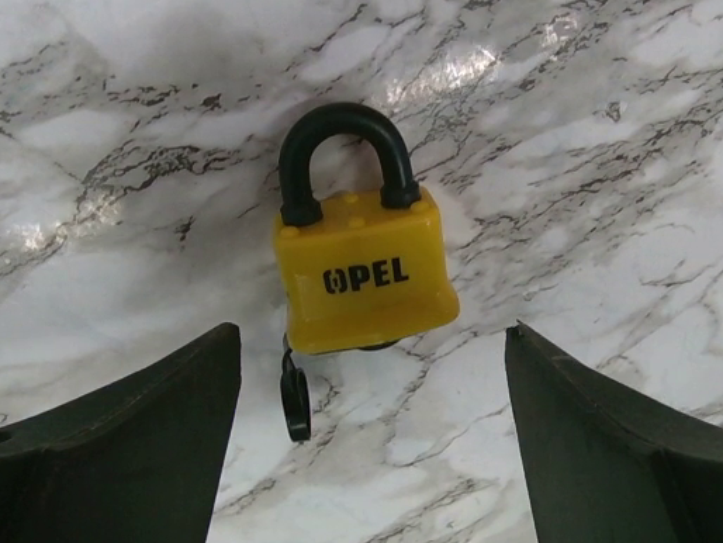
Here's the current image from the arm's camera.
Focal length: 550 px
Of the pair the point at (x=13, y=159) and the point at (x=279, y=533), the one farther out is the point at (x=279, y=533).
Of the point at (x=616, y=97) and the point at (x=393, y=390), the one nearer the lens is the point at (x=616, y=97).
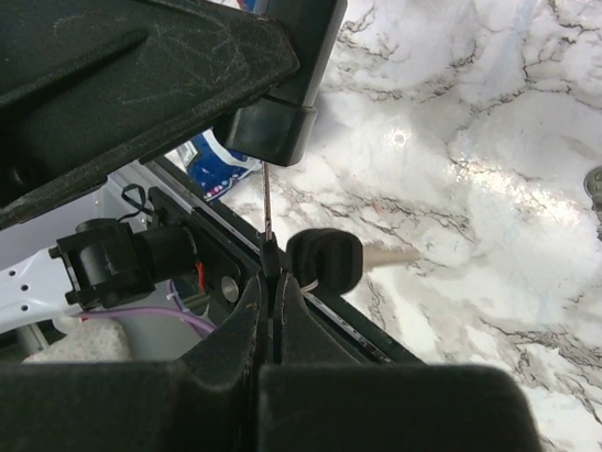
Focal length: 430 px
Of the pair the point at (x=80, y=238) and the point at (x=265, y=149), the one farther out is the point at (x=80, y=238).
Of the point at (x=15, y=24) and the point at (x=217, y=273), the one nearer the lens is the point at (x=15, y=24).
